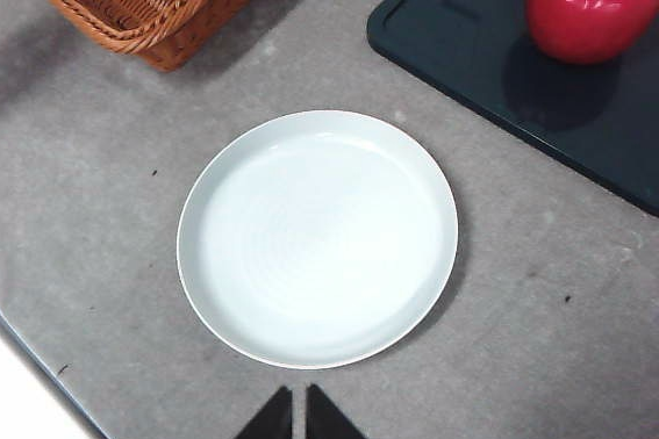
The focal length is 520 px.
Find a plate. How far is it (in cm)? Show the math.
Position in the image: (317, 237)
Opposite edges: (177, 239), (457, 239)
Size in the image = 457 - 177 = 280 px
Real size ~ 18.6 cm
Distance from the camera = focal length * real size / size in the image = 520 * 18.6 / 280 = 34.5 cm
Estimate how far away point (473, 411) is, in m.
0.306
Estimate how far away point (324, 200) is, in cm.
36.7
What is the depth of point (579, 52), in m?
0.337
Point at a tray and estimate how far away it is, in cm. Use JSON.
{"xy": [472, 69], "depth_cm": 38.0}
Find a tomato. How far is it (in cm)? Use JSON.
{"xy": [592, 27], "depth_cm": 31.9}
